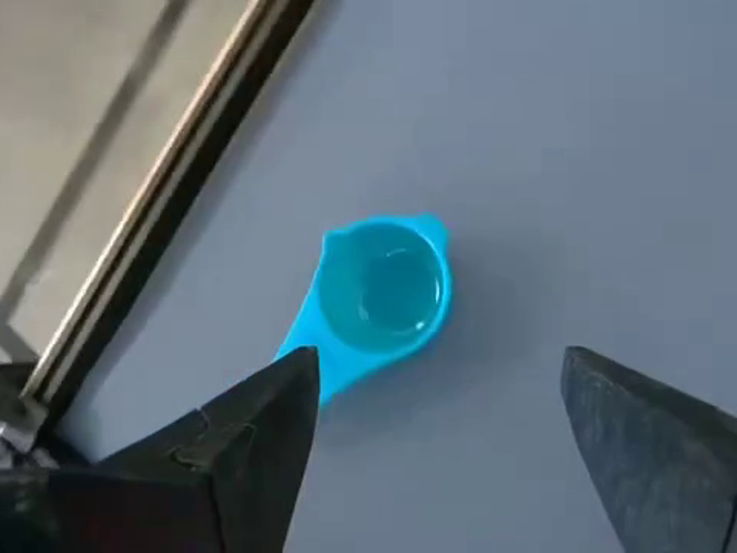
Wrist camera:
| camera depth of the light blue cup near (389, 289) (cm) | 25.8 |
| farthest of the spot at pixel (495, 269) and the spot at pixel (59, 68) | spot at pixel (59, 68) |
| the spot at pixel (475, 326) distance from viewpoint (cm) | 24.1 |
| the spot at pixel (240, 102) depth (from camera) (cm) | 31.0 |
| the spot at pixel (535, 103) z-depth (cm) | 24.4 |
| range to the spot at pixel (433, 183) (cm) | 25.7 |
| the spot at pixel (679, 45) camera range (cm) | 22.4 |
